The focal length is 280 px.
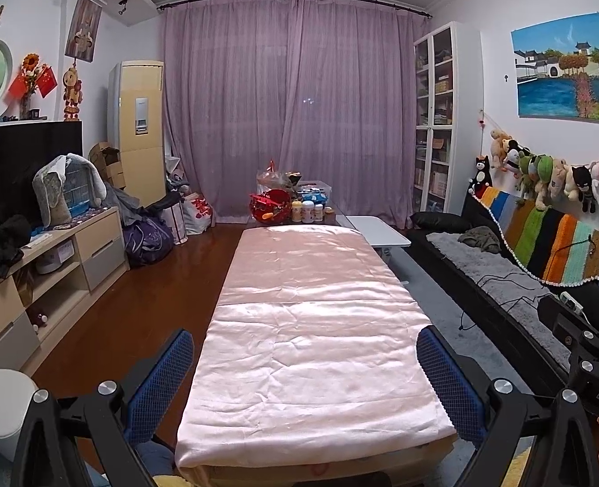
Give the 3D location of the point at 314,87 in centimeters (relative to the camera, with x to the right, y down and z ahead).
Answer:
(13.4, -148.0, 231.4)

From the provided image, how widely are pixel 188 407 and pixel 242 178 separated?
8.011 feet

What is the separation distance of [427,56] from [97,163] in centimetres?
309.6

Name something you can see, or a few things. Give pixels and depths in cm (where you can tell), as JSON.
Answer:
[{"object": "TV cabinet", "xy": [61, 259]}, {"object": "pink satin cloth", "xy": [316, 322], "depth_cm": 62.7}, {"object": "red basket", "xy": [269, 203], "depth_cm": 133.9}, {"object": "white lidded bin", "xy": [3, 404]}]

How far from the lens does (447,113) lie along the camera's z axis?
190.4 cm

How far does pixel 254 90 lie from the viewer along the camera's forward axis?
7.551 feet

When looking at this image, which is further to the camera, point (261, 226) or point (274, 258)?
point (261, 226)

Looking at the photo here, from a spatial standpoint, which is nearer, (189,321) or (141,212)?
(189,321)

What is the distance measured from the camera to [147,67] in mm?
1751

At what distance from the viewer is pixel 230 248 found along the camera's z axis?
217.1cm

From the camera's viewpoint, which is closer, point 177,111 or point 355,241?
point 355,241

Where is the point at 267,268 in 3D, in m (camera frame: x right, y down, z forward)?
(-0.106, 0.080, 0.901)

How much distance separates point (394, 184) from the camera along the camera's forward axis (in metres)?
2.660

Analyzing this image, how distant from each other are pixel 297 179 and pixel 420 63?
6.476 feet

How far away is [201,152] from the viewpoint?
249.1 centimetres

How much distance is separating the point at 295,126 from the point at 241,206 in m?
0.948

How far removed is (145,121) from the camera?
194.3 centimetres

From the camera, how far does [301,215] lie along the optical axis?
4.595ft
